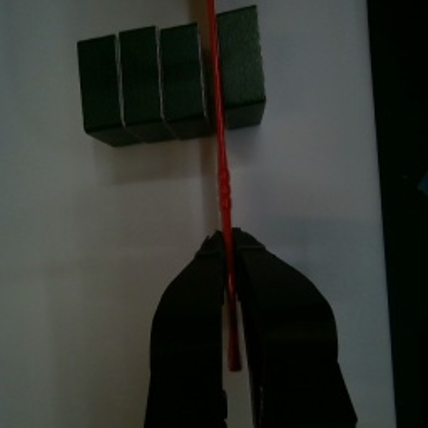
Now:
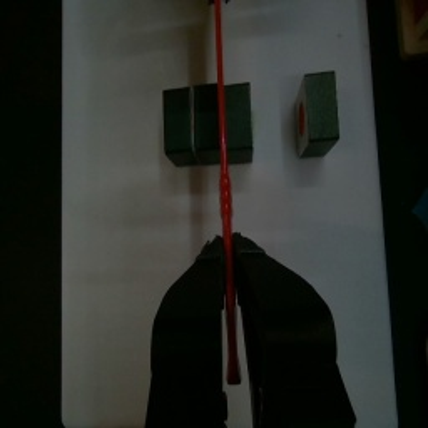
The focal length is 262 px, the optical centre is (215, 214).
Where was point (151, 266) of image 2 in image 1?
[93, 273]
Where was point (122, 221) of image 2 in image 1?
[53, 216]
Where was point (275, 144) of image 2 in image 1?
hidden
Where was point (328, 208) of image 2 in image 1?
[320, 187]
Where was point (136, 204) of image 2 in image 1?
[69, 193]
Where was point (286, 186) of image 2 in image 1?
[265, 160]
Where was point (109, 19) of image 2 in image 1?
out of view
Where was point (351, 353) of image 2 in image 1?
[349, 371]
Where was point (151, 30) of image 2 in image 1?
out of view
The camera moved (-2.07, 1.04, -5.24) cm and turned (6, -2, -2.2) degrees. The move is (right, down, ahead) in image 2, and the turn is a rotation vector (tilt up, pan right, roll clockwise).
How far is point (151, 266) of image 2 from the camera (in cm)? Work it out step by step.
Match in image 1: (93, 273)
Lens distortion: small, but non-square pixels can throw off triangulation
Depth ≈ 22.2 cm
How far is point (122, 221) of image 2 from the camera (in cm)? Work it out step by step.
Match in image 1: (53, 216)
Lens distortion: small
Corrected for the turn = (53, 216) rotated by (-6, 2, 2.2) degrees = (64, 237)
Shift in x = 64 - 122 = -58 px
Pixels from centre = 64 - 215 = -151 px
Depth = (focal length × move right - pixels from centre × move ahead) / shift = (262 × (-2.07) - (-151) × (-5.24)) / (-58) = (-542.34 - 791.24) / (-58) = -1333.58 / (-58) = 23.0 cm
